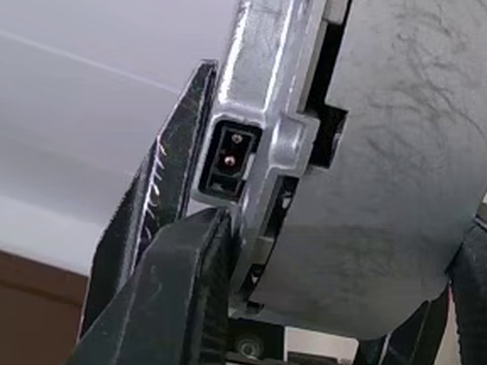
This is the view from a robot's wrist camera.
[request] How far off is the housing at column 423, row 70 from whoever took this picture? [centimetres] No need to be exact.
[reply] 8 centimetres, roughly.
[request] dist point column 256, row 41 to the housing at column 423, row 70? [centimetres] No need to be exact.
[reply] The distance is about 2 centimetres.
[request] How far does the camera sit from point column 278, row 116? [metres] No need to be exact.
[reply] Depth: 0.08 metres.
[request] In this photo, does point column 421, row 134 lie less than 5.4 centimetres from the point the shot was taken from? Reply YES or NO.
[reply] NO
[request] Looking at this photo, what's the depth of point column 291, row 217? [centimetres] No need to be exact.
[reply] Approximately 9 centimetres.
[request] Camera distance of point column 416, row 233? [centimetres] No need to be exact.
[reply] Roughly 9 centimetres.
